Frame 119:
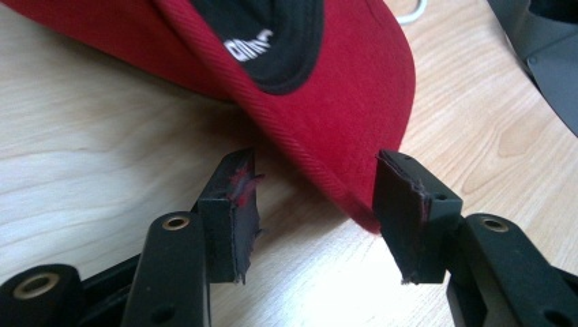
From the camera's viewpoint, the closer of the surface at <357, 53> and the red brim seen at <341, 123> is the red brim seen at <341, 123>.
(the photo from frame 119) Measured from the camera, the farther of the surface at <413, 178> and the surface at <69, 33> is the surface at <69, 33>.
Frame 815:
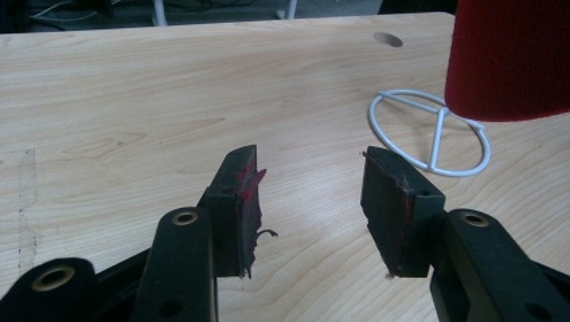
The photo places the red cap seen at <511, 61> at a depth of 7.5 cm.
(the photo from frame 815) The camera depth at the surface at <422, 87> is 38.5 cm.
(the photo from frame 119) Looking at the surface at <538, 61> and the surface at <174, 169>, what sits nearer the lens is the surface at <174, 169>.
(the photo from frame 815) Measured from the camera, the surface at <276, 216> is 21.9 cm away.
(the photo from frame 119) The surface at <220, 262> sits 7.7 cm from the camera.
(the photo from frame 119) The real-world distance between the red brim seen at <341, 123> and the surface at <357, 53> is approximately 6.0 cm.
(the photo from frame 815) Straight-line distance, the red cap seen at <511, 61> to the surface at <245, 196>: 7.8 cm.
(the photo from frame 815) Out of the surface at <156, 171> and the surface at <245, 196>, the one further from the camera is the surface at <156, 171>.
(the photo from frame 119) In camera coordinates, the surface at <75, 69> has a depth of 13.5 cm.
